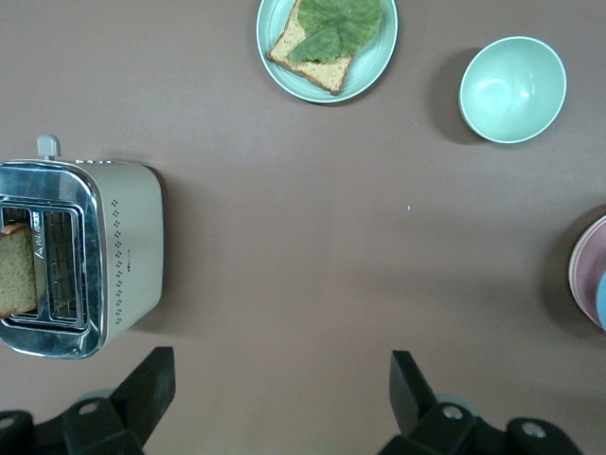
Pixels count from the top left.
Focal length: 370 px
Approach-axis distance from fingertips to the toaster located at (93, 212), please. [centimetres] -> 27 centimetres along the approach axis.
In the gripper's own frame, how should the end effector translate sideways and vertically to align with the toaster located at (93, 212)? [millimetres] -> Aligning the claw with the toaster located at (93, 212) in the tool frame takes 241 millimetres to the left and 61 millimetres up.
